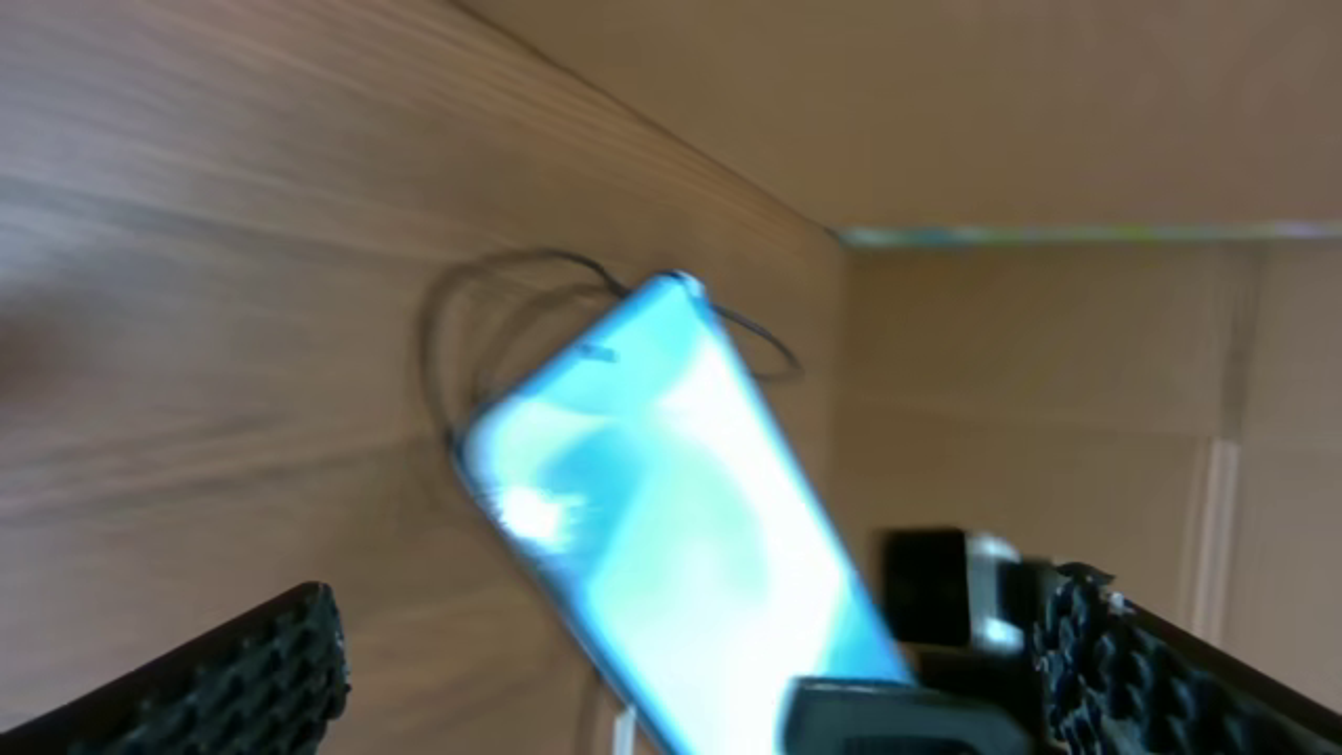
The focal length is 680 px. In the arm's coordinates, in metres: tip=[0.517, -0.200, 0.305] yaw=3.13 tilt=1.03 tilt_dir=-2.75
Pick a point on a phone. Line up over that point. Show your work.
Phone: at (640, 489)
Where the gripper would land: (6, 411)
Error right in the image ≈ 0.037 m
Error up in the image ≈ 0.004 m
Image right, in the arm's axes = (cos(yaw), sin(yaw)) = (cos(3.13), sin(3.13)) = (-1.000, 0.012)
Image up, in the arm's axes = (-sin(yaw), cos(yaw)) = (-0.012, -1.000)
Move = error right * image right + error up * image up = 0.037 * (-1.000, 0.012) + 0.004 * (-0.012, -1.000) = (-0.037, -0.004) m
Goal = tip + move = (0.517, -0.200) + (-0.037, -0.004) = (0.480, -0.204) m
Length of the move = sqrt((-0.037)^2 + (-0.004)^2) = 0.037 m
Lined up to begin with (within 0.02 m)? 0.037 >= 0.02, so no
